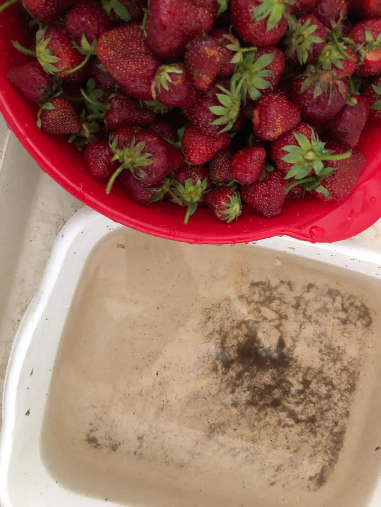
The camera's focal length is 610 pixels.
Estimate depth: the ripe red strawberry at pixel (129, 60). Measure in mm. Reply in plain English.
In this image, the depth of the ripe red strawberry at pixel (129, 60) is roughly 297 millimeters.
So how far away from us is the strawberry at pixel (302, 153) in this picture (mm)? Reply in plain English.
Along the camera's viewing axis, the strawberry at pixel (302, 153) is 317 millimeters out.
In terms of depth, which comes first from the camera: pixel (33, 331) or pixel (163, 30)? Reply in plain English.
Between pixel (33, 331) and pixel (163, 30), the one that comes first in depth is pixel (163, 30).
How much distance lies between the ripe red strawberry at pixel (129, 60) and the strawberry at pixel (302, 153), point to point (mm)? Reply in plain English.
The segment joining the ripe red strawberry at pixel (129, 60) and the strawberry at pixel (302, 153) has a length of 100 millimeters.
